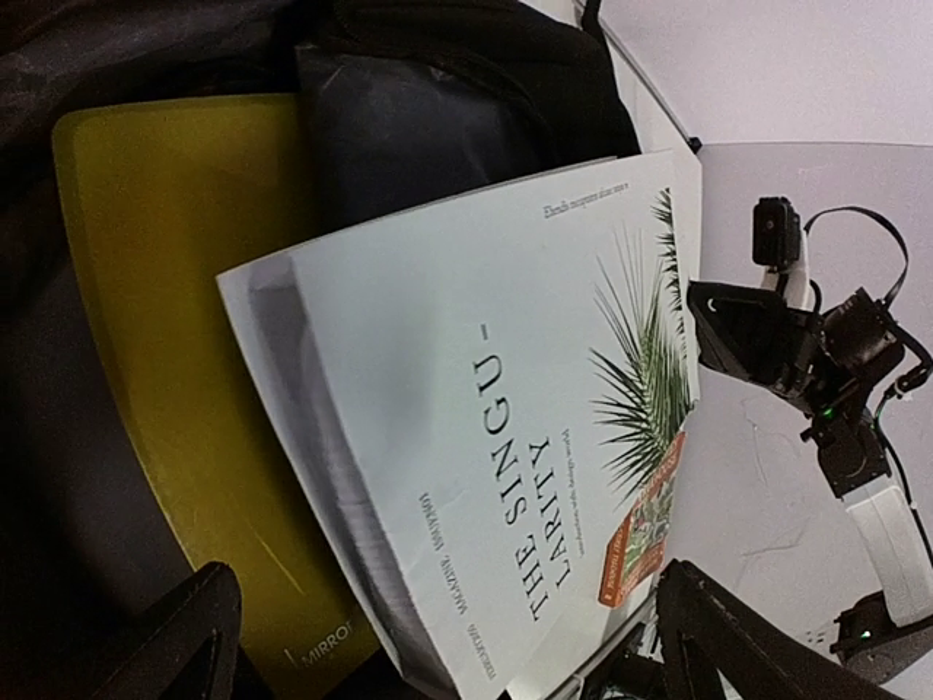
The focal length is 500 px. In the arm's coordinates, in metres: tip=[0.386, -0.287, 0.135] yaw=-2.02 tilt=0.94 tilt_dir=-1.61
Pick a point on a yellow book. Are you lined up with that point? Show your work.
Yellow book: at (161, 336)
Where the gripper would land, going straight down: (322, 526)
Error right in the picture: about -0.027 m
Error up in the picture: about 0.050 m
Picture right, in the arm's axes = (cos(yaw), sin(yaw)) = (cos(-2.02), sin(-2.02)) = (-0.434, -0.901)
Picture up, in the arm's axes = (-sin(yaw), cos(yaw)) = (0.901, -0.434)
Move = error right * picture right + error up * picture up = -0.027 * (-0.434, -0.901) + 0.050 * (0.901, -0.434) = (0.057, 0.003) m
New position = tip + move = (0.386, -0.287) + (0.057, 0.003) = (0.443, -0.284) m
Length of the move = sqrt(0.057^2 + 0.003^2) = 0.057 m
Lined up (within 0.02 m)? 0.057 >= 0.02, so no
